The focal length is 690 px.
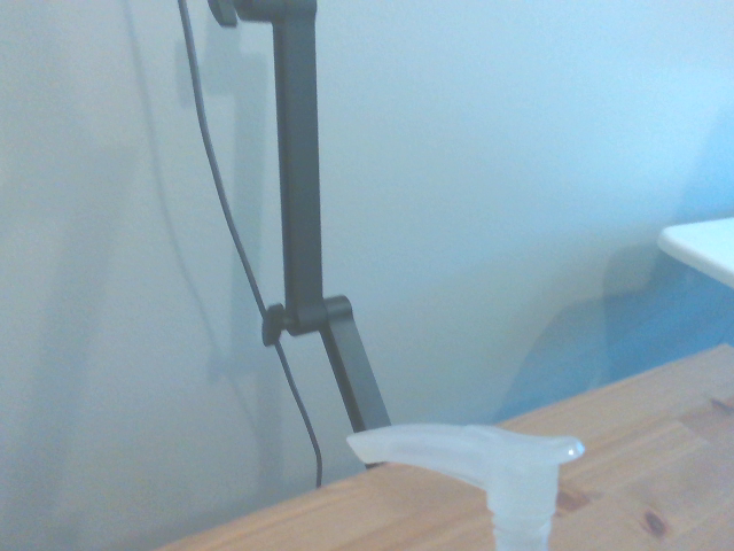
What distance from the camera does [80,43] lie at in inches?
20.49

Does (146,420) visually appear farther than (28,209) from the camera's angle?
Yes

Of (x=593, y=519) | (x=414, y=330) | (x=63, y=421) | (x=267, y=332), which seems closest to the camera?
(x=593, y=519)

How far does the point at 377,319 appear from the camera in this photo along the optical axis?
2.777 feet

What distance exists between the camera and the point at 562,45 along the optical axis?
2.584 feet

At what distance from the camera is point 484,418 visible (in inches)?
42.93

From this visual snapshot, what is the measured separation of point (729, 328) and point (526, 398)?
55.7 centimetres

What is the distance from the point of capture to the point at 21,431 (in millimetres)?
654

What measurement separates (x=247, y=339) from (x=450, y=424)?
0.421 metres

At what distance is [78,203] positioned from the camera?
22.79 inches

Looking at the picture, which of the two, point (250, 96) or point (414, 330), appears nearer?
point (250, 96)

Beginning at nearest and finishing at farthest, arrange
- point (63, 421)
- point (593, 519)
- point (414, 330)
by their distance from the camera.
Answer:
point (593, 519), point (63, 421), point (414, 330)

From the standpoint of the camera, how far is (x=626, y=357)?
1.242m

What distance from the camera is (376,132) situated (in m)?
0.710

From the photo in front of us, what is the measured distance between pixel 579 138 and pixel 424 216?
242 mm

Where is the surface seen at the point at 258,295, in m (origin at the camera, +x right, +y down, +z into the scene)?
(-0.085, 0.009, 0.563)

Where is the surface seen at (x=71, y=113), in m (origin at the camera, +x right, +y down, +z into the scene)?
(-0.226, -0.133, 0.541)

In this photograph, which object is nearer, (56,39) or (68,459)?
(56,39)

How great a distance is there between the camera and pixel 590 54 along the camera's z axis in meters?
0.819

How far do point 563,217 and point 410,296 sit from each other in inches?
10.04

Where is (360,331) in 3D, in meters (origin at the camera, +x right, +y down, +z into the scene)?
(-0.004, 0.057, 0.840)

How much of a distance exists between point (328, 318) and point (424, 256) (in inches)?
11.79

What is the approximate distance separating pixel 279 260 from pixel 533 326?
18.89 inches
